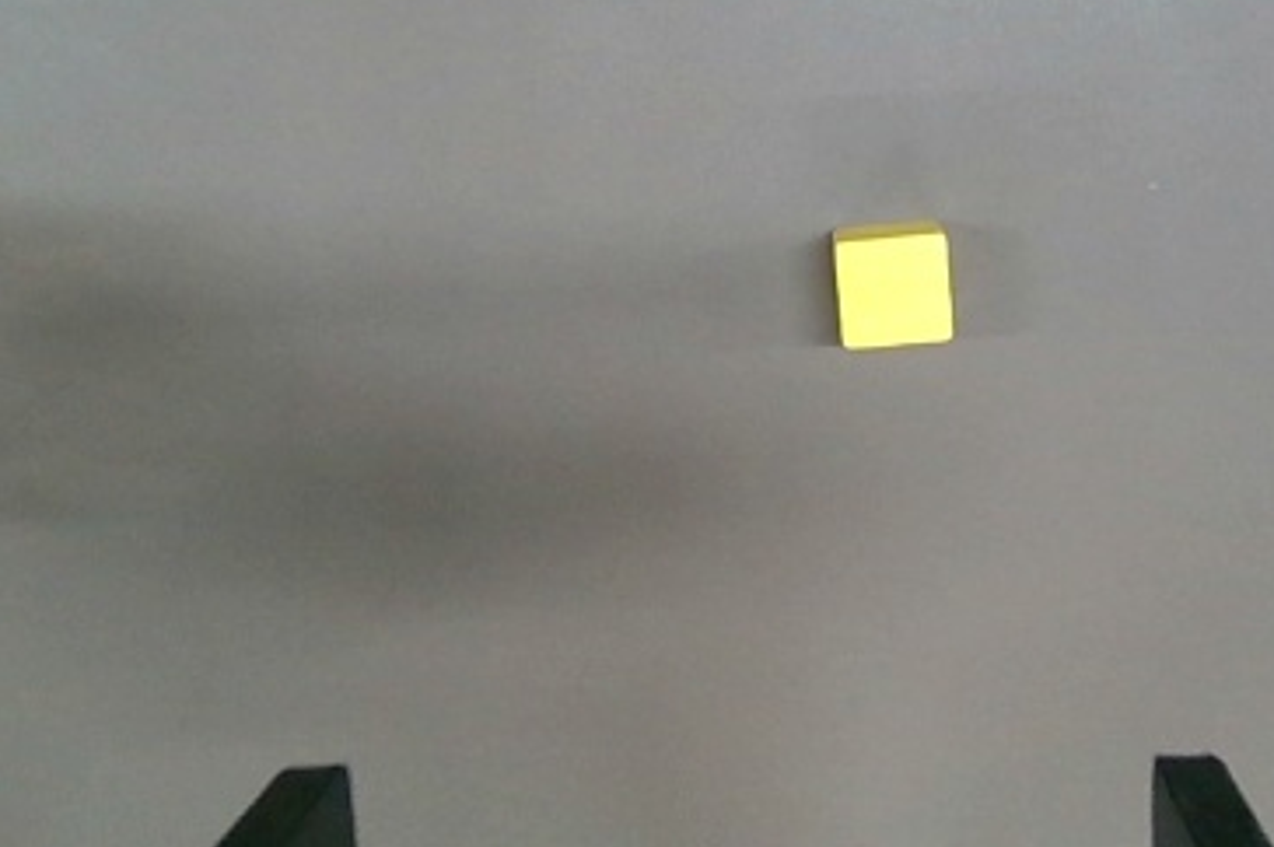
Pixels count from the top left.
How wide must the gripper open to fit around the yellow block seen at (894, 271) in centimetres? 5.1 centimetres
